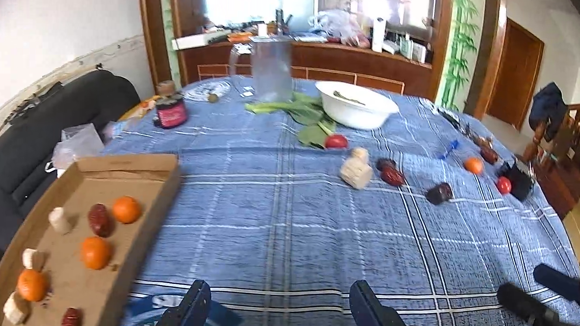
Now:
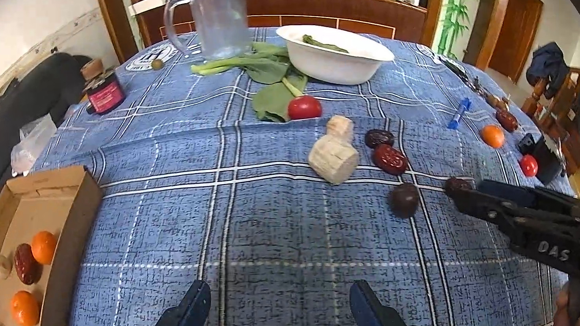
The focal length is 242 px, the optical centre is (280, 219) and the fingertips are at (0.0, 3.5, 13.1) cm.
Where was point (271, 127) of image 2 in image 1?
[314, 152]
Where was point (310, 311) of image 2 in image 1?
[344, 254]
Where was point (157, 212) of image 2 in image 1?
[234, 196]
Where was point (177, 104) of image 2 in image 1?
[238, 130]
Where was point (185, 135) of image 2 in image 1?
[251, 151]
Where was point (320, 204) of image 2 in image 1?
[348, 199]
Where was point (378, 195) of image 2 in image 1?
[385, 197]
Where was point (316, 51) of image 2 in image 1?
[343, 103]
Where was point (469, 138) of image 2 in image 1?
[452, 166]
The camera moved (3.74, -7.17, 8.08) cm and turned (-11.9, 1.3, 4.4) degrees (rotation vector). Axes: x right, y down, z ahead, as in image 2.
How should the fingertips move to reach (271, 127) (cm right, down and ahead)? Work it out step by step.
In image 1: (314, 152)
Lens distortion: small
Without the rotation = (314, 152) rotated by (11.9, -1.3, -4.4) degrees = (303, 92)
Disparity in y = 92 - 127 = -35 px
Pixels from centre = 92 - 219 = -127 px
Depth = (focal length · move down - pixels from centre · move ahead) / disparity = (242 · (-7.17) - (-127) · 8.08) / (-35) = (-1735.14 - (-1026.16)) / (-35) = -708.98 / (-35) = 20.3 cm
Right of the camera ≈ -0.9 cm
Down from the camera ≈ -8.1 cm
From the fingertips = (right, down, depth) - fingertips = (-0.9, -8.1, 20.3) - (0.0, 3.5, 13.1) = (-0.9, -11.6, 7.2) cm
Between the fingers? no
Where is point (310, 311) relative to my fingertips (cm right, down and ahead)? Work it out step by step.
In image 1: (344, 254)
Lens distortion: small
Without the rotation = (344, 254) rotated by (11.9, -1.3, -4.4) degrees = (338, 199)
Disparity in y = 199 - 311 = -112 px
Pixels from centre = 199 - 219 = -20 px
Depth = (focal length · move down - pixels from centre · move ahead) / disparity = (242 · (-7.17) - (-20) · 8.08) / (-112) = (-1735.14 - (-161.6)) / (-112) = -1573.54 / (-112) = 14.0 cm
Right of the camera ≈ 1.8 cm
Down from the camera ≈ 5.7 cm
From the fingertips = (right, down, depth) - fingertips = (1.8, 5.7, 14.0) - (0.0, 3.5, 13.1) = (1.8, 2.2, 0.9) cm
Between the fingers? no
